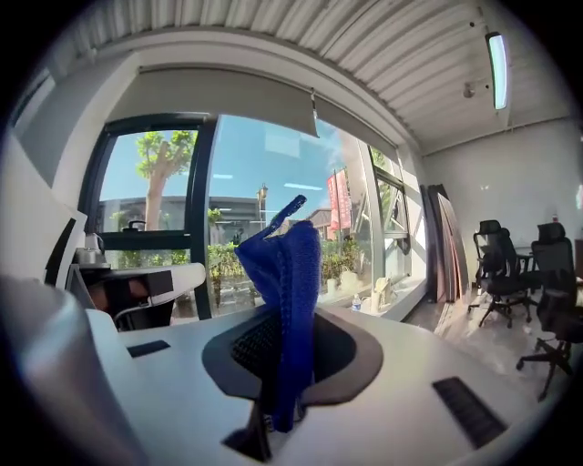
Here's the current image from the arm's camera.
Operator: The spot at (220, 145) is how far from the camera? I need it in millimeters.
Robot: 821 mm
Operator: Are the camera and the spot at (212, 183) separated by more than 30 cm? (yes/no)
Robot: Yes
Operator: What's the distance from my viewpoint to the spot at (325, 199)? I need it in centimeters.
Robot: 134.3 cm
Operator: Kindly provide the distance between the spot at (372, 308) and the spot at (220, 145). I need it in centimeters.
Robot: 177.3 cm
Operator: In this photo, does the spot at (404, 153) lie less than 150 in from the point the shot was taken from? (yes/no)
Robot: Yes
